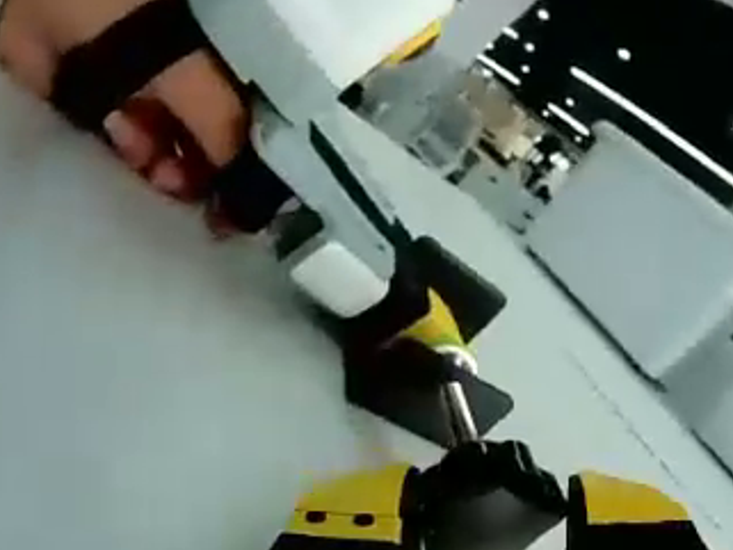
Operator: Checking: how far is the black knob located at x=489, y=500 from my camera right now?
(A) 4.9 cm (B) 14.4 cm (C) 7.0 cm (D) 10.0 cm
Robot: D
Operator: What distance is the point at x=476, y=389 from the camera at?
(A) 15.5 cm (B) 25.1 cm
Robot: A
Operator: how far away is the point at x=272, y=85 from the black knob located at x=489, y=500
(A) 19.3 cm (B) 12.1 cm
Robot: B
